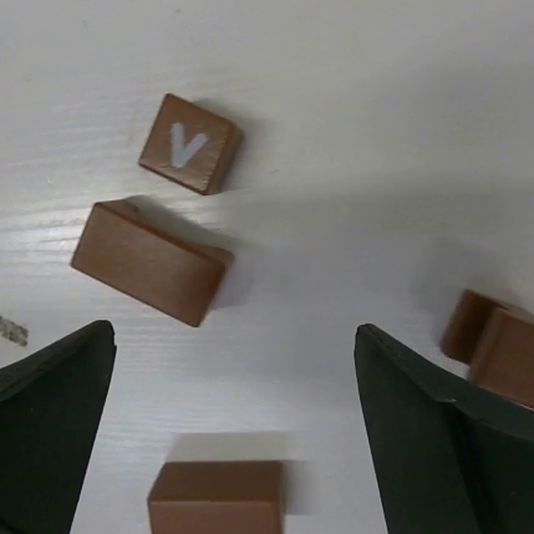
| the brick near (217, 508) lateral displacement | left 9 millimeters |
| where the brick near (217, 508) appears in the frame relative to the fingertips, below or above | below |
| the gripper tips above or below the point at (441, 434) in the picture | above |
